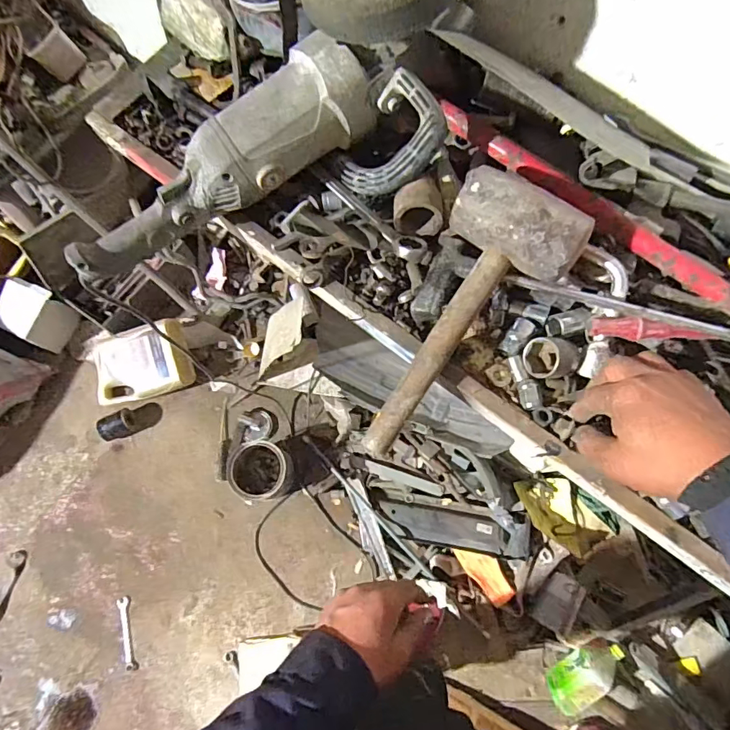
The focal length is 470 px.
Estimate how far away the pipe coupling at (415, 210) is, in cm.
48.3
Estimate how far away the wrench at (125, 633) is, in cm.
129.1
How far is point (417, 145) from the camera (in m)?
0.466
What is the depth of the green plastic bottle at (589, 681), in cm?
116.9
